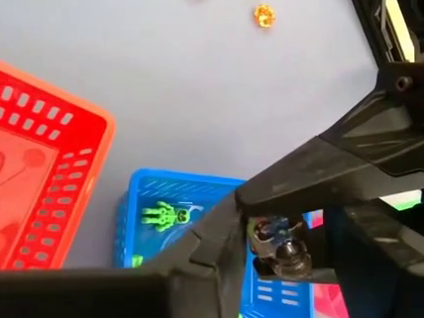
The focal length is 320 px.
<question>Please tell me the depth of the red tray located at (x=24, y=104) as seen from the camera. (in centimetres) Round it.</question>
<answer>17</answer>
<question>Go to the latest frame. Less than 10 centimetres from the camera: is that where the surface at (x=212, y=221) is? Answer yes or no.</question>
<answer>Yes</answer>
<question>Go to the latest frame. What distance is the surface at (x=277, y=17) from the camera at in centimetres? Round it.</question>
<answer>37</answer>
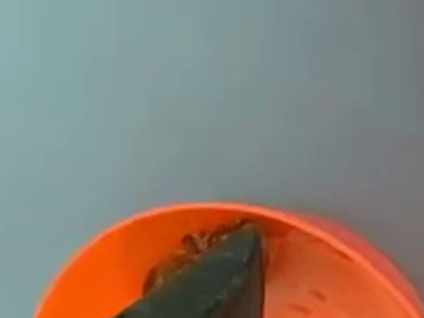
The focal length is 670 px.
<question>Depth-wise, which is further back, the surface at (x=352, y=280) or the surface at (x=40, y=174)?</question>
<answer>surface at (x=40, y=174)</answer>
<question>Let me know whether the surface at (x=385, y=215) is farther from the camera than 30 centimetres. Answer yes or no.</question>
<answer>No</answer>
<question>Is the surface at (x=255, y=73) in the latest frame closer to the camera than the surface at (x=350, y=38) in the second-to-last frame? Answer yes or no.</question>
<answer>Yes</answer>
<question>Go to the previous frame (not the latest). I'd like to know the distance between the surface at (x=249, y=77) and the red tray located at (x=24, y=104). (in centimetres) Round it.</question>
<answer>21</answer>
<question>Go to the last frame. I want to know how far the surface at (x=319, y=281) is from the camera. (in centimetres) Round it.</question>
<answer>20</answer>
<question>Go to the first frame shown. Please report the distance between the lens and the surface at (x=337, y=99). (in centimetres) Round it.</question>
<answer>42</answer>
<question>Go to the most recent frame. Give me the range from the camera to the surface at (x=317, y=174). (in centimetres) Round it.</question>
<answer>20</answer>
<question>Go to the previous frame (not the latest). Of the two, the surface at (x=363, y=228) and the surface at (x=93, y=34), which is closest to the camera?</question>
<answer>surface at (x=363, y=228)</answer>
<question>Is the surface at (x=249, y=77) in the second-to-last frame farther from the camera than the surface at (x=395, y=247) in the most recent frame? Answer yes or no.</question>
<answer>Yes</answer>
